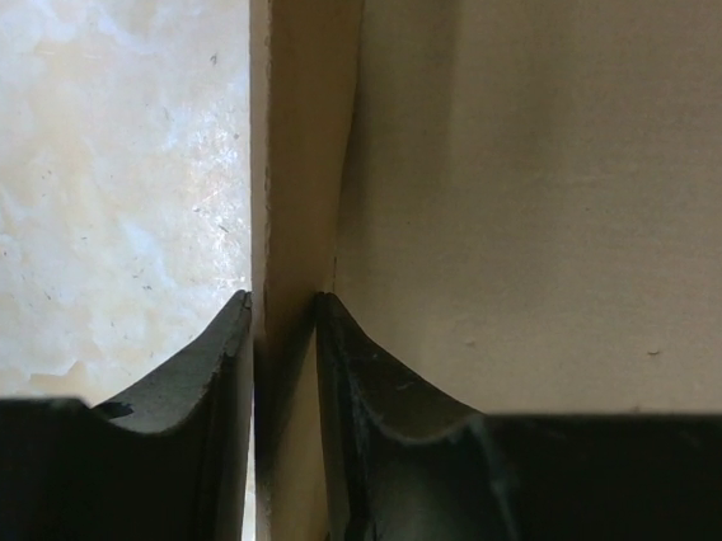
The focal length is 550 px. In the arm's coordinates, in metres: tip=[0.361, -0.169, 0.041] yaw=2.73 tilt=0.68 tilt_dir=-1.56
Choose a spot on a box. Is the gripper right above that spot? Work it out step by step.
Box: pixel (531, 93)
Where the gripper would land: (307, 281)
Offset right in the image ≈ 0.057 m
Offset up in the image ≈ 0.057 m
Image right, in the arm's axes = (cos(yaw), sin(yaw)) = (cos(2.73), sin(2.73)) = (-0.916, 0.400)
Image up, in the arm's axes = (-sin(yaw), cos(yaw)) = (-0.400, -0.916)
Move = offset right · image right + offset up · image up = 0.057 · (-0.916, 0.400) + 0.057 · (-0.400, -0.916) = (-0.075, -0.029) m
New position = tip + move = (0.361, -0.169) + (-0.075, -0.029) = (0.286, -0.198) m
Length of the move = √((-0.075)² + (-0.029)²) = 0.080 m
Lined up (within 0.02 m)? 0.080 ≥ 0.02, so no
